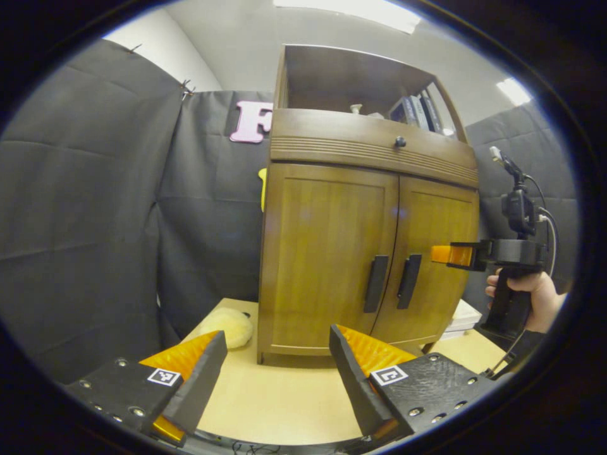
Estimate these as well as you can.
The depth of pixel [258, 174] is 1010mm.
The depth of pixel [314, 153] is 419mm.
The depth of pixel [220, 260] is 961mm.
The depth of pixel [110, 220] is 534mm.
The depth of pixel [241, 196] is 987mm.
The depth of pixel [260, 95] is 1033mm.
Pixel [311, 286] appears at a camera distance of 435mm.
